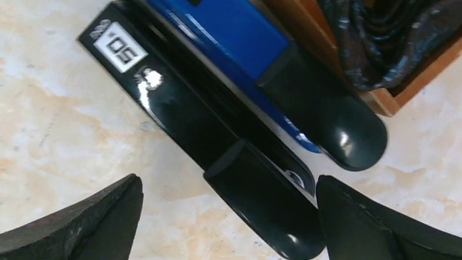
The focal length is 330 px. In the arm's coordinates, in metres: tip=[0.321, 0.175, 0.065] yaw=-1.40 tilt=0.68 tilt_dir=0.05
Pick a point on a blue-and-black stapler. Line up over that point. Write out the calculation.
Blue-and-black stapler: at (236, 26)
Where the gripper would land: (230, 181)
Error right in the picture: about 0.002 m
Error up in the picture: about 0.067 m
Picture right, in the arm's axes = (cos(yaw), sin(yaw)) = (cos(-1.40), sin(-1.40)) = (0.170, -0.985)
Picture up, in the arm's axes = (-sin(yaw), cos(yaw)) = (0.985, 0.170)
Move = error right * picture right + error up * picture up = 0.002 * (0.170, -0.985) + 0.067 * (0.985, 0.170) = (0.066, 0.009) m
New position = tip + move = (0.321, 0.175) + (0.066, 0.009) = (0.387, 0.184) m
Length of the move = sqrt(0.066^2 + 0.009^2) = 0.067 m
Lined up before moving (within 0.02 m)? 0.067 >= 0.02, so no
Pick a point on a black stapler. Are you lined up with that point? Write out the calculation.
Black stapler: at (206, 130)
Where the gripper would land: (230, 181)
Error right in the picture: about -0.010 m
Error up in the picture: about 0.023 m
Picture right, in the arm's axes = (cos(yaw), sin(yaw)) = (cos(-1.40), sin(-1.40)) = (0.170, -0.985)
Picture up, in the arm's axes = (-sin(yaw), cos(yaw)) = (0.985, 0.170)
Move = error right * picture right + error up * picture up = -0.010 * (0.170, -0.985) + 0.023 * (0.985, 0.170) = (0.021, 0.014) m
New position = tip + move = (0.321, 0.175) + (0.021, 0.014) = (0.342, 0.189) m
Length of the move = sqrt(0.021^2 + 0.014^2) = 0.025 m
Lined up (within 0.02 m)? 0.025 >= 0.02, so no
